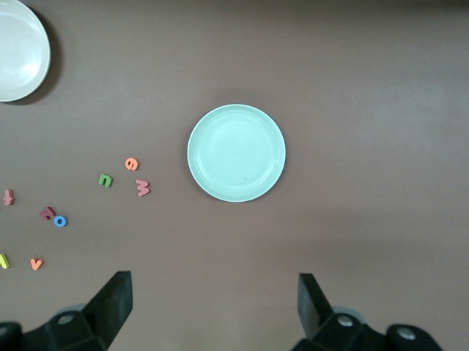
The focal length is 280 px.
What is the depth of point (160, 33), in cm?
56.9
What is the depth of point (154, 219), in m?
0.61
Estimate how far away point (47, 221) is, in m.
0.61
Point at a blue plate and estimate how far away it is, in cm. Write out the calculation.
Location: (237, 142)
Endpoints: (187, 153), (285, 153)
Span in pixels = 285 − 187 = 98 px
True span ≈ 19.8 cm
Distance = focal length × true span / span in pixels = 280 × 19.8 / 98 = 56.6 cm
